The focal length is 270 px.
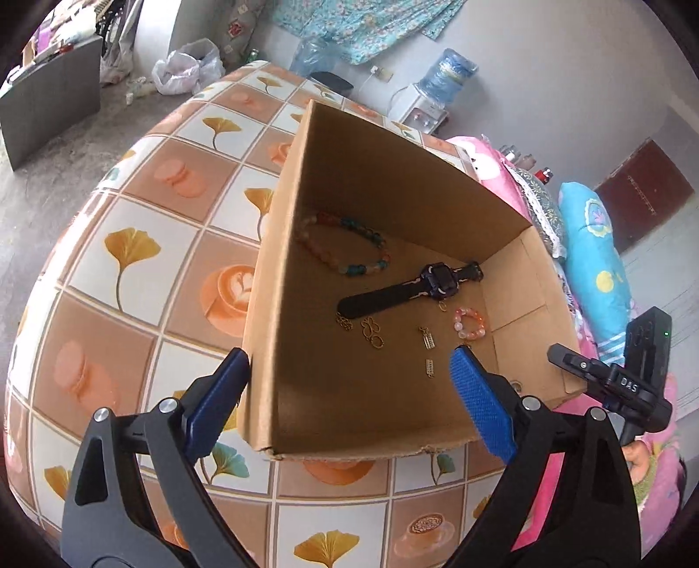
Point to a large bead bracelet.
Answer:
[340, 249]

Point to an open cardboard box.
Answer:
[279,283]

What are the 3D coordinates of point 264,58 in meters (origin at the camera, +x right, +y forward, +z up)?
(-0.592, 1.299, 1.491)

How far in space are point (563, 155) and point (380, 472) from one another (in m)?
2.811

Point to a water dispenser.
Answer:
(432,101)

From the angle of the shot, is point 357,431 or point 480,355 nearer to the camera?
point 357,431

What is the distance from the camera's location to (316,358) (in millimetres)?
196

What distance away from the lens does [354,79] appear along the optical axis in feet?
4.815

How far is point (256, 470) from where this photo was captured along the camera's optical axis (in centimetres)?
13.8

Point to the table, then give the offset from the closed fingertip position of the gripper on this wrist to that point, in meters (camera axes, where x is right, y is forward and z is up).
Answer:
[144,262], offset (-0.159, 0.030, 0.047)

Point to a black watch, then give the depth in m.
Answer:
[414,288], 0.274 m

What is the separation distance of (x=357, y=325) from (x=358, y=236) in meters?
0.099

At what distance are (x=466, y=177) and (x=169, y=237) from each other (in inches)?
10.94

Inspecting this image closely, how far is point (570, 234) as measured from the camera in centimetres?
55.5

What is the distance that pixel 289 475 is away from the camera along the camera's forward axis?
14.6 centimetres

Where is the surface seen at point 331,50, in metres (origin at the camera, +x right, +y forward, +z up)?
(-0.122, 1.211, 1.404)

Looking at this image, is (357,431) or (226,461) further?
(357,431)

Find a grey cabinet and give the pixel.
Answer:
(43, 109)

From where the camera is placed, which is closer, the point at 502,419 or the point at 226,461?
the point at 502,419

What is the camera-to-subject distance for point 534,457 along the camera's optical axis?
0.146 feet

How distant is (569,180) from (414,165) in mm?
2884

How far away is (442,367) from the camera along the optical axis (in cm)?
25.1

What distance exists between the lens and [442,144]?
55.7 centimetres
